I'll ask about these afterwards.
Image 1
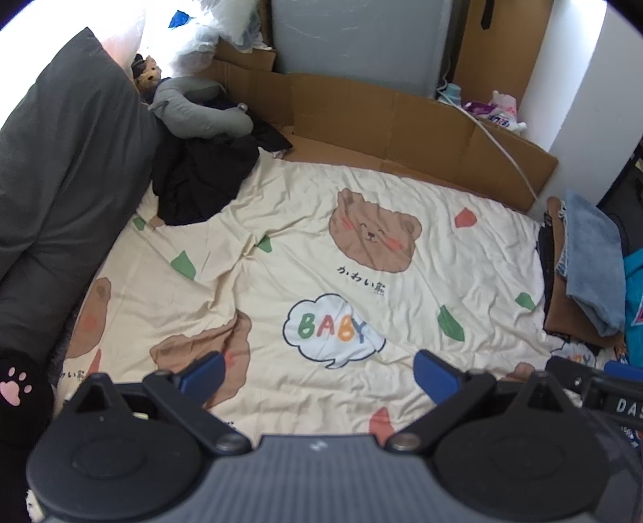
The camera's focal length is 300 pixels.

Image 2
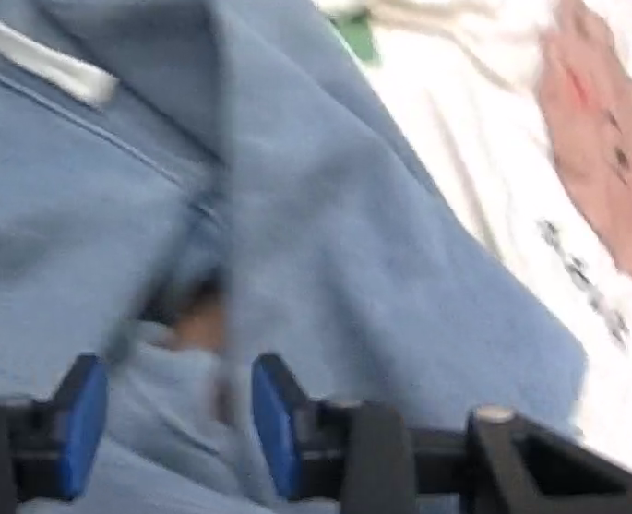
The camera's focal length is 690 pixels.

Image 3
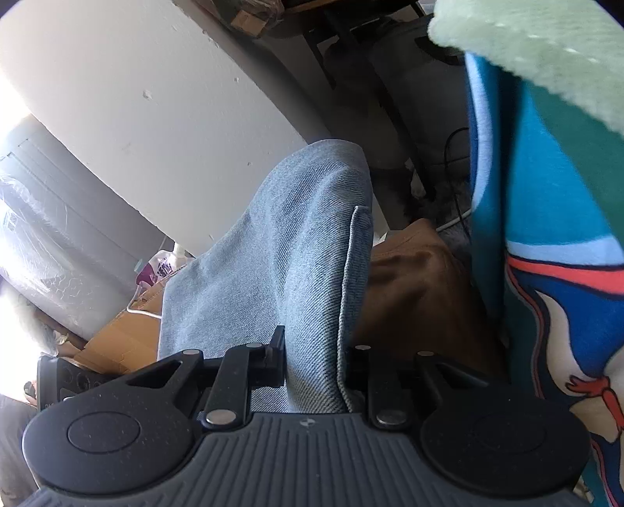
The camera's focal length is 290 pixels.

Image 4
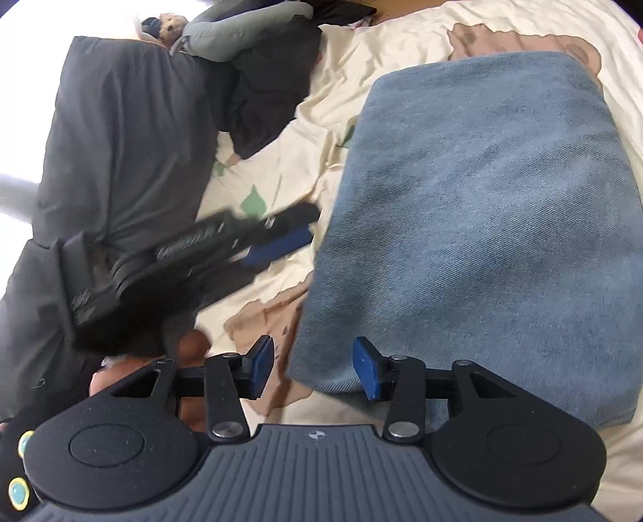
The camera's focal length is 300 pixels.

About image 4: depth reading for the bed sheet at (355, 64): 15 inches
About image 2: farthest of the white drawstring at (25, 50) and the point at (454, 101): The point at (454, 101)
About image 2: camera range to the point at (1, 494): 3 inches
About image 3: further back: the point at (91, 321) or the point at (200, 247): The point at (91, 321)
